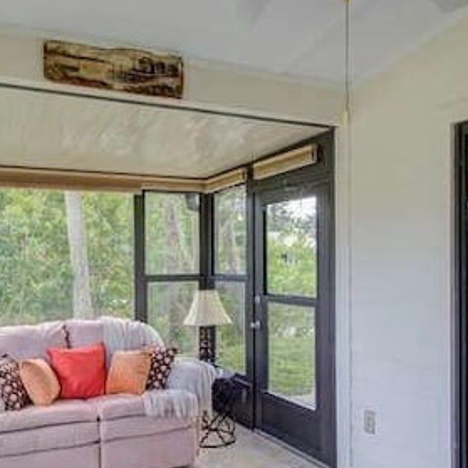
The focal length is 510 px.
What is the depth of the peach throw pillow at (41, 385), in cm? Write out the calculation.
Opposite edges: (29, 358), (49, 405)
Physical size ≈ 34.2 cm
Size in pixels = √((49 - 29)² + (405 - 358)²) = 51 px
Distance = focal length · physical size / size in pixels = 510 · 34.2 / 51 = 342.0 cm
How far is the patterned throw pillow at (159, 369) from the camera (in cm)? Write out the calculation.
Opposite edges: (164, 348), (159, 390)
Physical size ≈ 31.0 cm
Size in pixels = √((164 - 159)² + (390 - 348)²) = 42 px
Distance = focal length · physical size / size in pixels = 510 · 31.0 / 42 = 376.4 cm
